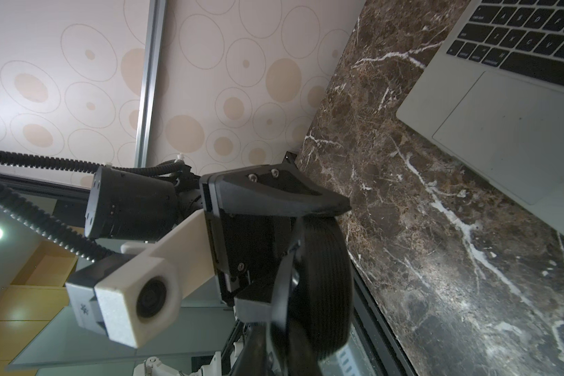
Input: To put the silver-grey laptop at pixel (507, 99) at the keyboard at pixel (541, 39), which way in the frame must it move? Answer with up or down. Format: JSON
Output: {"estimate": "up"}
Input: Is your hand currently to the left of the keyboard at pixel (541, 39)? Format: JSON
Output: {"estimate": true}
Input: From the wrist camera's view, toward which side should the silver-grey laptop at pixel (507, 99) be moved to get in line with the gripper? Format: JSON
Output: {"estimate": "left"}
